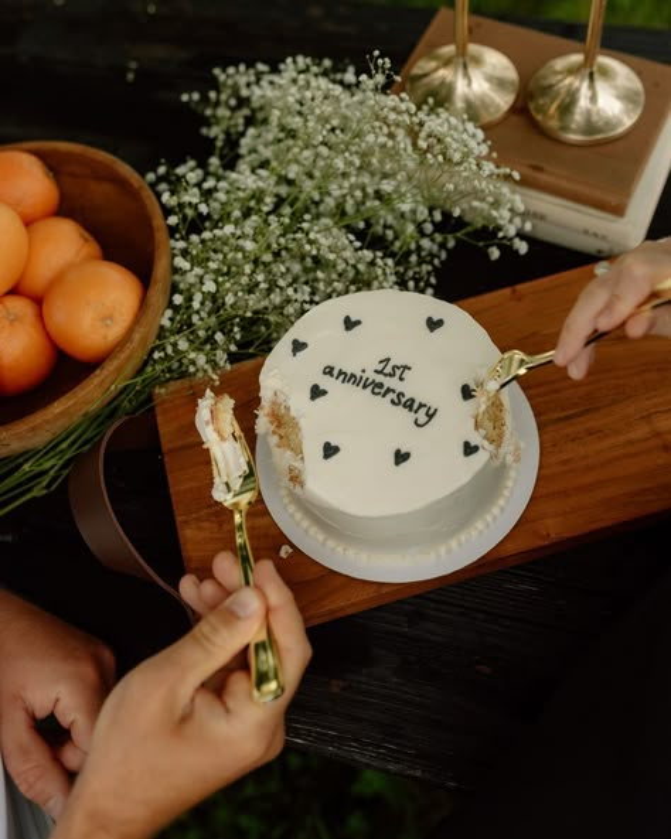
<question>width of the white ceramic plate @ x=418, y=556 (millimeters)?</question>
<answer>158</answer>
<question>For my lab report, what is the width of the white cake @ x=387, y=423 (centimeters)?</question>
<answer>16.1</answer>
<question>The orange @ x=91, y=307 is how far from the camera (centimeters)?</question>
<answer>92.5</answer>
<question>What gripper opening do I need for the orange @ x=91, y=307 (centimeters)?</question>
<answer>6.9</answer>
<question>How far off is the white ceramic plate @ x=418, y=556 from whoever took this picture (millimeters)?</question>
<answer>891</answer>
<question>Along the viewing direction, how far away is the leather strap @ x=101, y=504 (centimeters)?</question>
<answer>91.5</answer>
